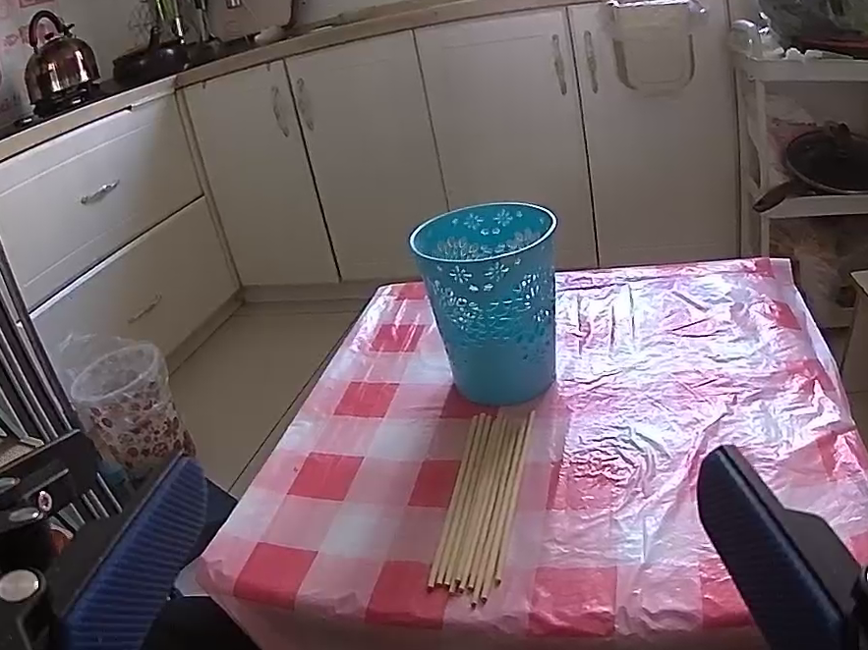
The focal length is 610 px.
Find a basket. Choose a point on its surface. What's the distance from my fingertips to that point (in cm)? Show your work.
Where the fingertips would meet: pixel (457, 456), depth ≈ 12.9 cm
Basket: pixel (488, 262), depth ≈ 48.4 cm
Forward = object depth - fingertip depth = 48.4 - 12.9 = 35.5 cm
Right of the fingertips ≈ 2.7 cm
Down from the fingertips ≈ -5.8 cm
Straight-line distance = sqrt(forward^2 + right^2 + down^2) = sqrt(35.5^2 + 2.7^2 + (-5.8)^2) = 36.1 cm
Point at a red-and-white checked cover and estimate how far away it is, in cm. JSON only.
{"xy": [612, 629], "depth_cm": 32.6}
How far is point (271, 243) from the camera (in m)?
1.784
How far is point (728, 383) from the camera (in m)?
0.518
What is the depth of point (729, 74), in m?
1.216
